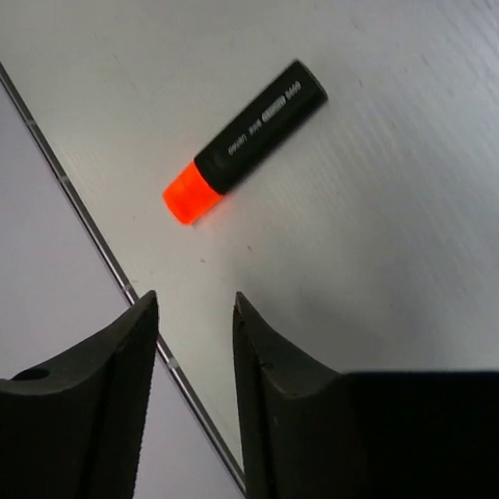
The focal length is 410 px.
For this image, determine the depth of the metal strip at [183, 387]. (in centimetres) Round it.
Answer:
29cm.
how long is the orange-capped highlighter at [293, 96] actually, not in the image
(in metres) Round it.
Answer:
0.10m.
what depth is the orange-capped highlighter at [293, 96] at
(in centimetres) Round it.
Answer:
19cm.
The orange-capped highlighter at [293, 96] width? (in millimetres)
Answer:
25mm.
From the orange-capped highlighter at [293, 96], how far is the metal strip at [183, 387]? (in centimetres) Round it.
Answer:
21cm.
